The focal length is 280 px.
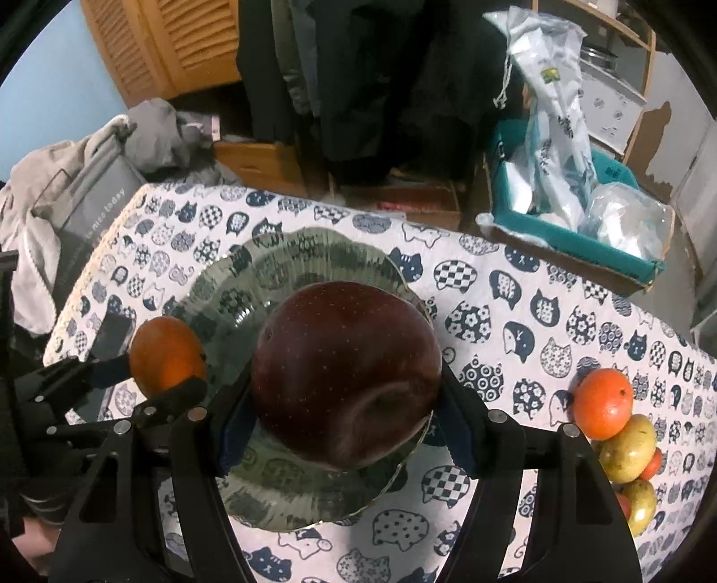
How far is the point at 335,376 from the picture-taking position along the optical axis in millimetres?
72

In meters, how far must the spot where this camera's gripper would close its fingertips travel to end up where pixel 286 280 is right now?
0.171

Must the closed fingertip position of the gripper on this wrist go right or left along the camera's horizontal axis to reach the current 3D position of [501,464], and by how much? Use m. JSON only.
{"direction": "right", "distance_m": 0.038}

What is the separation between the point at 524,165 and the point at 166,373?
1.711 feet

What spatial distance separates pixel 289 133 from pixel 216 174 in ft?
1.332

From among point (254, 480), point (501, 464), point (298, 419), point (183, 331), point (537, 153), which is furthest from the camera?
point (537, 153)

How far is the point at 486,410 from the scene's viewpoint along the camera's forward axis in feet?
0.245

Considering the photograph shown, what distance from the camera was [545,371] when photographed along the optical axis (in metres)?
0.194

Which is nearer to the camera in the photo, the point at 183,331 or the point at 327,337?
the point at 327,337

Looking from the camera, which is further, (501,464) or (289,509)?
(289,509)

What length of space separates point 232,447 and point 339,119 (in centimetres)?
43.0

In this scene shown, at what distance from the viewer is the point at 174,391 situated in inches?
4.94

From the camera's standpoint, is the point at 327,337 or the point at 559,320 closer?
the point at 327,337

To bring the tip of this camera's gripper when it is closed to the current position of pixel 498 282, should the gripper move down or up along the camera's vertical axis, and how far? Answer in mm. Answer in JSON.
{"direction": "up", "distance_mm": 43}

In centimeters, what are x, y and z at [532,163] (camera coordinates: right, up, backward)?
(28.7, 19.6, -32.4)

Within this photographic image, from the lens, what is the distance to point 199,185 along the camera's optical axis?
35.8cm

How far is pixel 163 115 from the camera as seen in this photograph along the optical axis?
50.6 centimetres

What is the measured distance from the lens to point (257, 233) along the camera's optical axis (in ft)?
0.992

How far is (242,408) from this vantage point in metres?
0.080

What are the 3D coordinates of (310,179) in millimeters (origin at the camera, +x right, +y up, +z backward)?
(-103, 313, -736)

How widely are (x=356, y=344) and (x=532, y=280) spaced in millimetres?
230

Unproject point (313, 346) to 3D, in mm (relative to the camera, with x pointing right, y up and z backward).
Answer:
(-9, -16, -75)

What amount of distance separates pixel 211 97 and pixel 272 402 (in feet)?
3.190

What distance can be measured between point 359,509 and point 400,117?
0.550 meters

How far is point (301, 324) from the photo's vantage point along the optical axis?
0.080 metres

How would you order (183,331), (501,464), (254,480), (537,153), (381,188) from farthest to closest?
(381,188), (537,153), (254,480), (183,331), (501,464)

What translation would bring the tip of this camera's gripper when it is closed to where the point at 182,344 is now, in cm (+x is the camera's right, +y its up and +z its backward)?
(-10.4, 0.3, -1.9)
